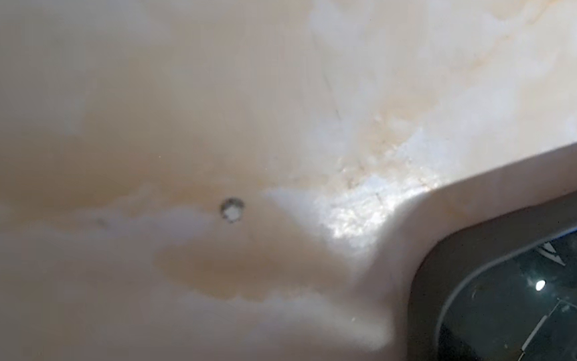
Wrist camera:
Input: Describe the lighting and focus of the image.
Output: Slightly blurry, with a bright glare patch.
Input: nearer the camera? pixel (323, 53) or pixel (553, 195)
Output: pixel (323, 53)
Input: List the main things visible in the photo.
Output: A beige marbled surface, a small round grey spot on it, and a dark object with a rounded corner and a glossy inner area are in view.
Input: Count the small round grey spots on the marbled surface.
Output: There is one small round grey spot.
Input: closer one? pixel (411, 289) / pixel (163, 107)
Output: pixel (163, 107)
